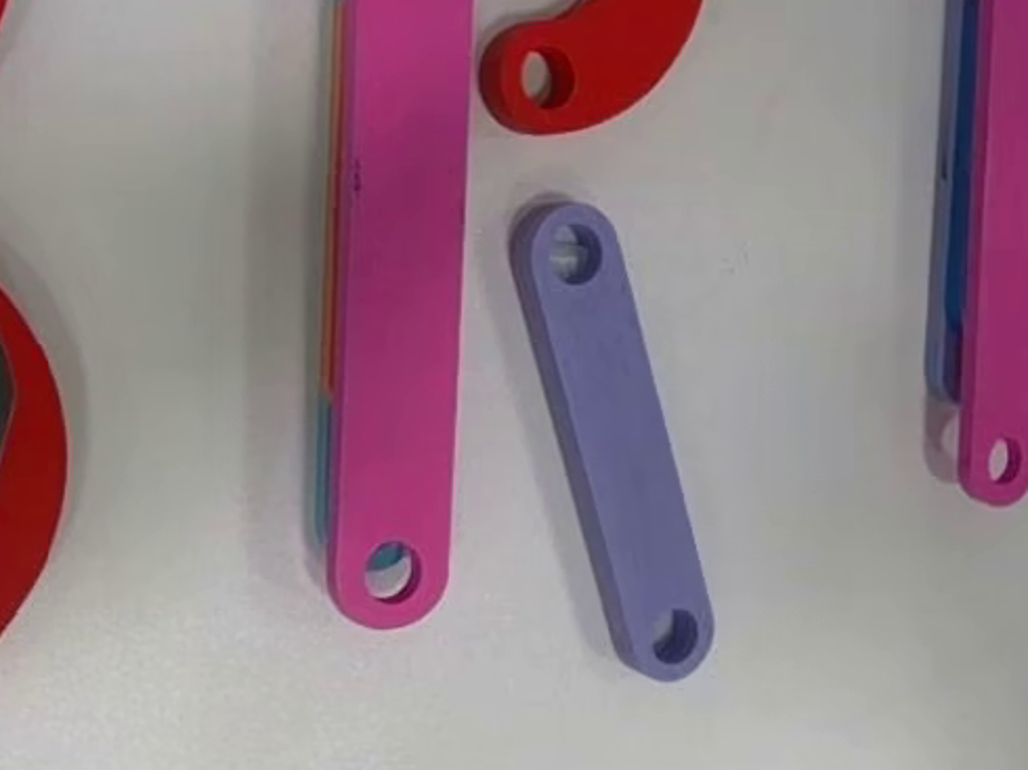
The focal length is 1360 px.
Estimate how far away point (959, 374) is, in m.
0.267
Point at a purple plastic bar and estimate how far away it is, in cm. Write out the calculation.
Position in the image: (577, 294)
Edges: (553, 203), (677, 678)
Span in pixels = sqrt((677 - 553)^2 + (678 - 203)^2) = 491 px
True span ≈ 8.7 cm
Distance = focal length * true span / span in pixels = 1360 * 8.7 / 491 = 24.1 cm
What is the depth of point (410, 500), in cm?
21.1
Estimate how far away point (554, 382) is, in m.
0.228
